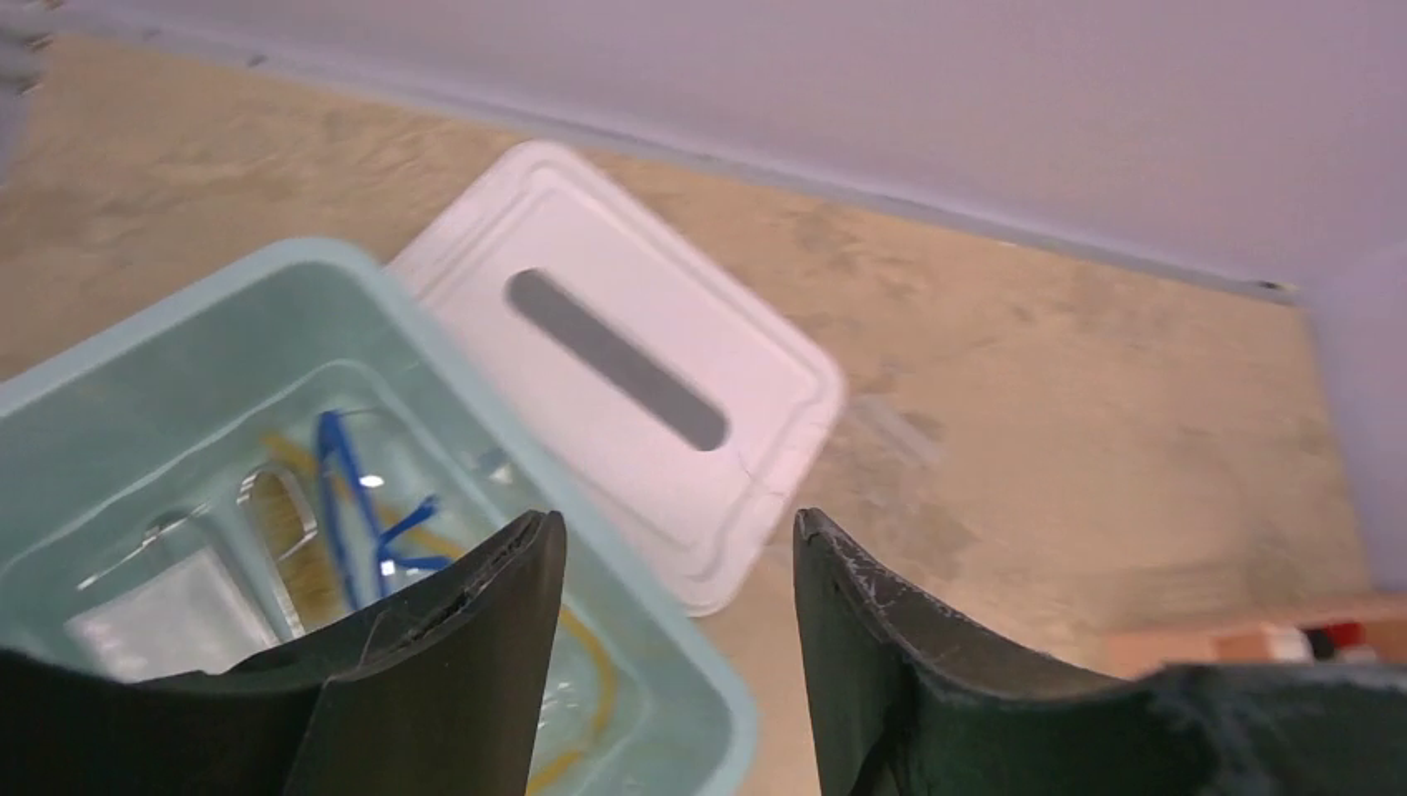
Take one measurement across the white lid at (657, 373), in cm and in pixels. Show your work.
True size: about 29.4 cm
Endpoints: (478, 181), (783, 509)
Size in the image = sqrt((783 - 478)^2 + (509 - 181)^2) = 448 px
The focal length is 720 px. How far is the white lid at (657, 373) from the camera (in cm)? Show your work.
Distance = focal length * true size / size in the image = 720 * 29.4 / 448 = 47.2 cm
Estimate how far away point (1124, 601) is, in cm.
57.7
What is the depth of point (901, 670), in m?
0.069
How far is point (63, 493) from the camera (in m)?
0.295
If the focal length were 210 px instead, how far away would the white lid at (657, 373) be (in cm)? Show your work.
Distance = focal length * true size / size in the image = 210 * 29.4 / 448 = 13.8 cm
